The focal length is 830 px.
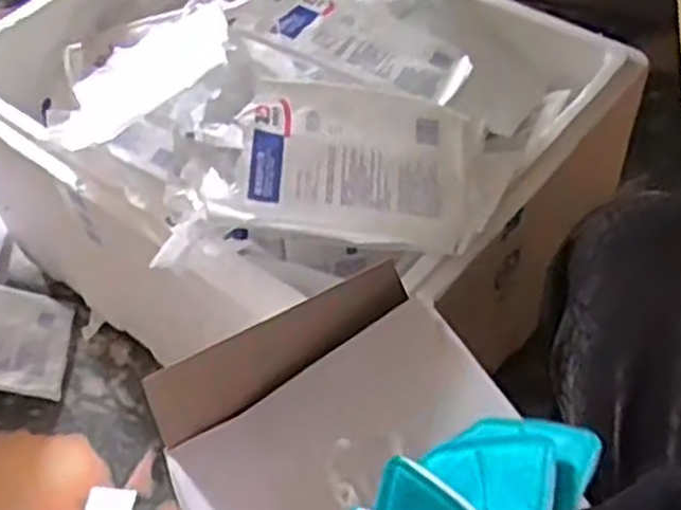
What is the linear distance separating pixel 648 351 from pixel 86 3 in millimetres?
743

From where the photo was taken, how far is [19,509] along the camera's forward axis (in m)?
0.869

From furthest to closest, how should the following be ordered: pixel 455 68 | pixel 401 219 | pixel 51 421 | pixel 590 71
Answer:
pixel 51 421 → pixel 590 71 → pixel 455 68 → pixel 401 219

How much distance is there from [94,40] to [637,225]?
0.705m

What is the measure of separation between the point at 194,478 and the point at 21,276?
63.6cm

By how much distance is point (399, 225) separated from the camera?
60.0 centimetres

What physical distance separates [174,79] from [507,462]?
0.431 metres

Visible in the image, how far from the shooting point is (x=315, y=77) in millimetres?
670

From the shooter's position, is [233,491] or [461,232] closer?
[233,491]

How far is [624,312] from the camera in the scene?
440 millimetres

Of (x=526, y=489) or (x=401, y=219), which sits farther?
(x=401, y=219)

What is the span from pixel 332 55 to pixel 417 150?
11.3 cm

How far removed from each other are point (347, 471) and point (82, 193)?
38.6cm

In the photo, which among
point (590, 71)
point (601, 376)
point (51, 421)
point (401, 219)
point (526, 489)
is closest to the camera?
point (526, 489)

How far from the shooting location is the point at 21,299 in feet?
3.222

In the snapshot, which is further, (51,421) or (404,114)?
(51,421)

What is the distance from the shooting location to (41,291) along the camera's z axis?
1044 mm

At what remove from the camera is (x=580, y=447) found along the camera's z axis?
390 millimetres

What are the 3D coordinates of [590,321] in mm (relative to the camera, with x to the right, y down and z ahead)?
(137, 36, 457)

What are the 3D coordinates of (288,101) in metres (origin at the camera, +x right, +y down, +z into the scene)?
(-0.039, -0.116, 0.629)

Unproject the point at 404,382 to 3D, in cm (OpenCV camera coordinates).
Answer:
(3.7, 7.5, 48.9)

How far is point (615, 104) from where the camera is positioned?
75.7 cm

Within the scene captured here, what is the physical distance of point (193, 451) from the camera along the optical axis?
49.6 centimetres
